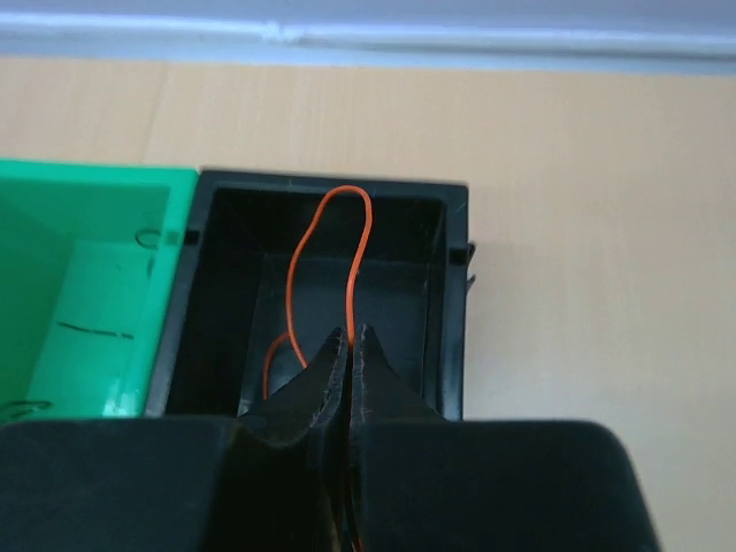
3D dist the spot at pixel (257, 100) to the spot at pixel (292, 247): 12 cm
spatial distance the spot at pixel (251, 382) to the spot at pixel (596, 311): 20 cm
the spot at pixel (301, 247) depth from viewpoint: 25 cm
farthest of the spot at pixel (292, 247) and the spot at pixel (708, 36): The spot at pixel (708, 36)
the spot at pixel (596, 311) camera distance: 26 cm
estimated depth of the spot at pixel (129, 75): 32 cm
viewer distance to the spot at pixel (251, 382): 25 cm
